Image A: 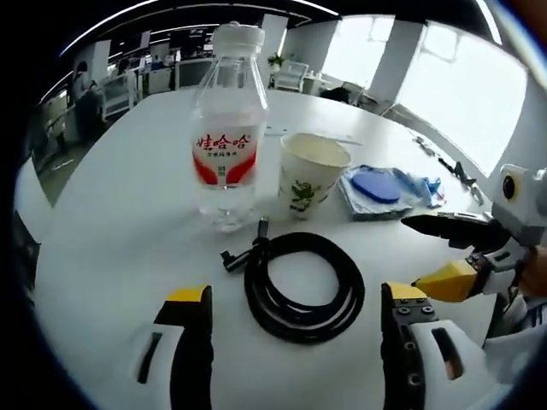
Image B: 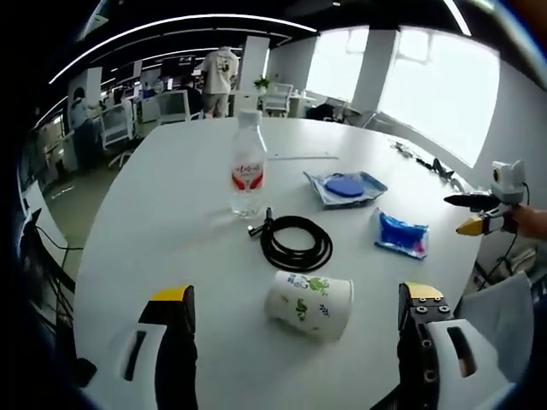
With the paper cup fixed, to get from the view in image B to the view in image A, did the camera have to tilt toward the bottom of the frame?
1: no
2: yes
2
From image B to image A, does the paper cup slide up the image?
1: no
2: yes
2
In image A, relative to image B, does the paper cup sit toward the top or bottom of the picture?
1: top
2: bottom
1
